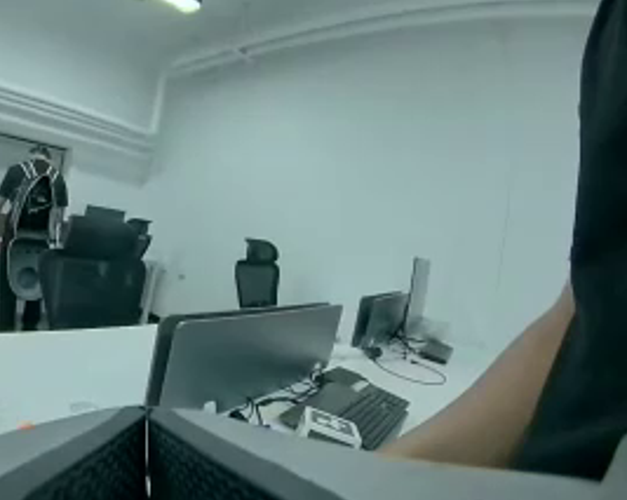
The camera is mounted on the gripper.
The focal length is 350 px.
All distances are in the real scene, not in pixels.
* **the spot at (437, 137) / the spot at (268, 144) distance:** 4.7 feet
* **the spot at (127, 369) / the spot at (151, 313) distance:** 10.3 feet
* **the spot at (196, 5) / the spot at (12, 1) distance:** 6.3 feet
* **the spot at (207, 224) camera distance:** 11.4 feet
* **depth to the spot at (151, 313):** 12.2 feet
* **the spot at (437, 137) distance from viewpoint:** 8.8 feet
